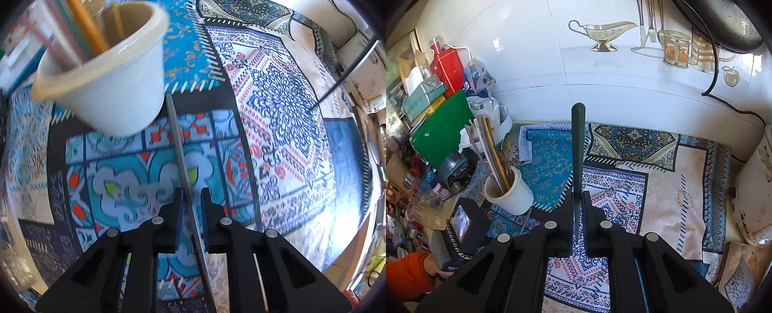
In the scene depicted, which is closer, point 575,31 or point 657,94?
point 575,31

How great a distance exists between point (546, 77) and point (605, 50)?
0.169 meters

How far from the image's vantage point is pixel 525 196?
0.994 feet

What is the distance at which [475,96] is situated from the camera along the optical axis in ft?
1.092

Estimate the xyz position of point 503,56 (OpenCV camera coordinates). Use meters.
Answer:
(-0.198, -0.288, 0.309)

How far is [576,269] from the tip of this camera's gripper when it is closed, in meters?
0.201

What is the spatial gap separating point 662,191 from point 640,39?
324 millimetres

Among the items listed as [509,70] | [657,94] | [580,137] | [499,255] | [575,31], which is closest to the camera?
[499,255]

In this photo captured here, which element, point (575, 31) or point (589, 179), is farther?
point (589, 179)

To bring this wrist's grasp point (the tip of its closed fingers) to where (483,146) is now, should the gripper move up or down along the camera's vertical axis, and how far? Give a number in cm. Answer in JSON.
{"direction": "up", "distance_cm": 6.5}

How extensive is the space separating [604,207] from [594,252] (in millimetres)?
253

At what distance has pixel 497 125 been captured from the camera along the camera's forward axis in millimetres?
400

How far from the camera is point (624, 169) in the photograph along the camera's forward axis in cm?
35.0

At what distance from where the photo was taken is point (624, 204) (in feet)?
0.977

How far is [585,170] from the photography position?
14.68 inches

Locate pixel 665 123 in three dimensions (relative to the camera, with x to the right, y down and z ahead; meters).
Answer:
(0.219, -0.086, 0.304)

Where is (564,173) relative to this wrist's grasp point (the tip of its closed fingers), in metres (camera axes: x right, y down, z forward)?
(-0.025, 0.001, 0.248)

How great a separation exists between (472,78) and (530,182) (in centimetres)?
32.4

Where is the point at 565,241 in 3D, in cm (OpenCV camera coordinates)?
(-0.5, 4.3, 6.9)

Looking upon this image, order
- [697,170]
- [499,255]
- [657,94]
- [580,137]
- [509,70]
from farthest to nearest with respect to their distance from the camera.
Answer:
1. [509,70]
2. [697,170]
3. [657,94]
4. [580,137]
5. [499,255]

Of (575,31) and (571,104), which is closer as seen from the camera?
(575,31)

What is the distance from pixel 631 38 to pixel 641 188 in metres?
0.318

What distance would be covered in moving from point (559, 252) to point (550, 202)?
0.277m

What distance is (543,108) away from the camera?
423 mm

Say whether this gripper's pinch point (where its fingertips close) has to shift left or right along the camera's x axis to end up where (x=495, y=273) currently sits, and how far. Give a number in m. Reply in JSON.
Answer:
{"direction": "left", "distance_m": 0.032}

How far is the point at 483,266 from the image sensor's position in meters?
0.045

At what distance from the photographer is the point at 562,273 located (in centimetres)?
22.5
